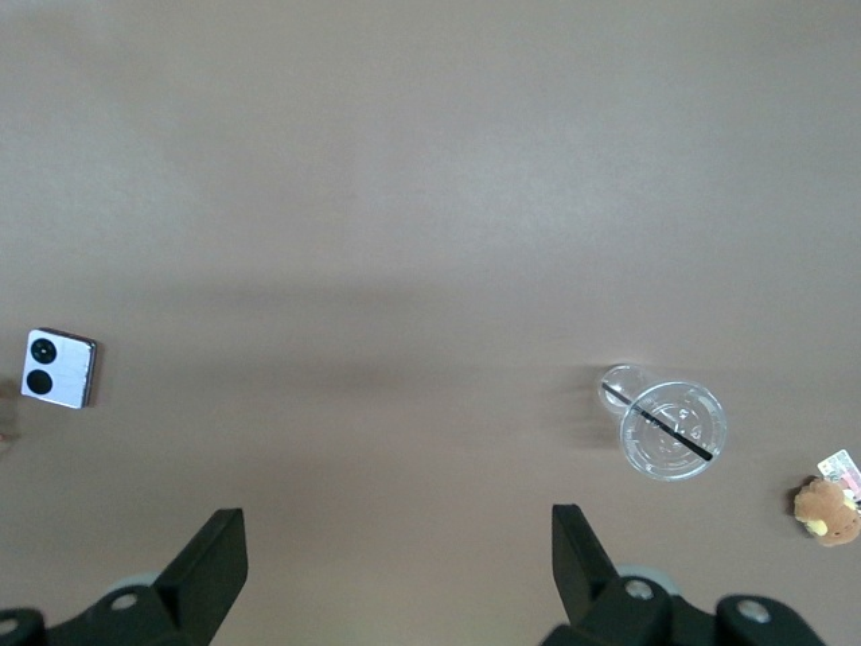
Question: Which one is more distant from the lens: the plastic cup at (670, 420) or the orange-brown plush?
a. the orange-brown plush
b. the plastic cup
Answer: a

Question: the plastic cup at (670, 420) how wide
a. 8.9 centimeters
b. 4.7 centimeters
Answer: a

